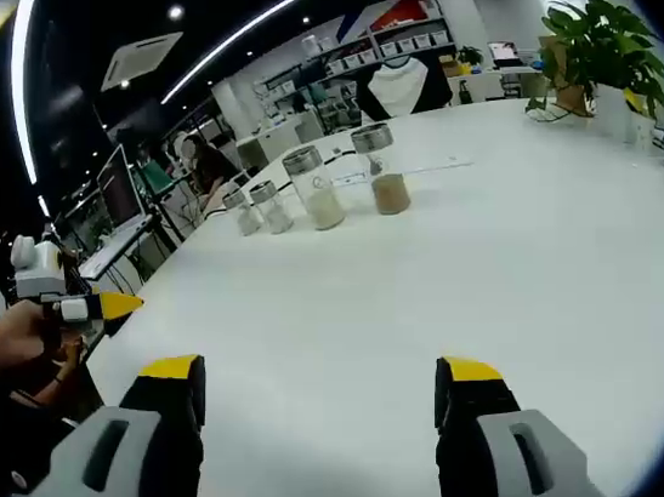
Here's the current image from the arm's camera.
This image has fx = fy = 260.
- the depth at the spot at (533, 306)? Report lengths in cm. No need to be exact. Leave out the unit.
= 16
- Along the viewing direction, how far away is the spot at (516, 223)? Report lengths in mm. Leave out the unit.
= 240
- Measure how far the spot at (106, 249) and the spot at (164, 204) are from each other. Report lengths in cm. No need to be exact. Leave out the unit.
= 141
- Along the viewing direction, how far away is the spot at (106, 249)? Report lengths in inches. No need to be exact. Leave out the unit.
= 24
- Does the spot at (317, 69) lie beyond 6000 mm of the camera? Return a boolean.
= false
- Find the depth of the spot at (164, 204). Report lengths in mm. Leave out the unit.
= 1799
